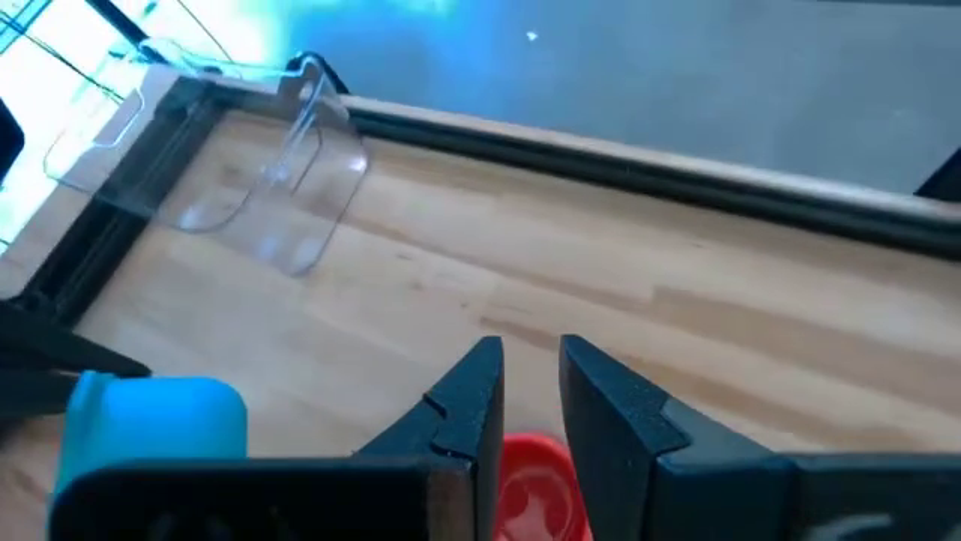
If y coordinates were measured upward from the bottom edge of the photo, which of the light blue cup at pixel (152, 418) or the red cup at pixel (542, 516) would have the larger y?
the light blue cup
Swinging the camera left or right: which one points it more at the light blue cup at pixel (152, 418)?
left
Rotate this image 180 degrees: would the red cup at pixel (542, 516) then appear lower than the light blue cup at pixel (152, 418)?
no
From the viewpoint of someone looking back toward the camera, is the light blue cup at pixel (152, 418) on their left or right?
right
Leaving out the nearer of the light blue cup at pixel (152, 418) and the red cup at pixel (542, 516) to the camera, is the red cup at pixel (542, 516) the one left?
yes
